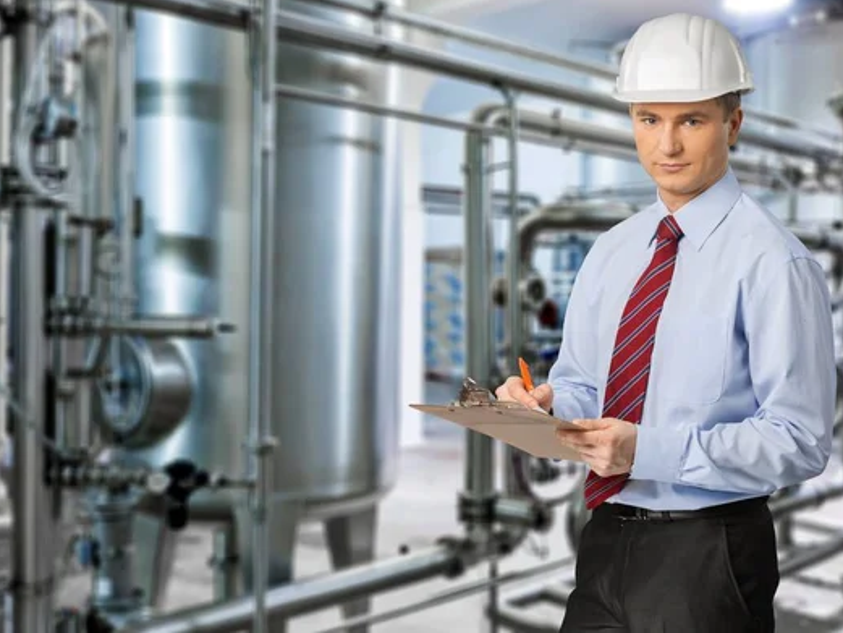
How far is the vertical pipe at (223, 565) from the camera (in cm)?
199.2
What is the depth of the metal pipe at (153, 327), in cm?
168.5
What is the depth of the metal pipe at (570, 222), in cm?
289.6
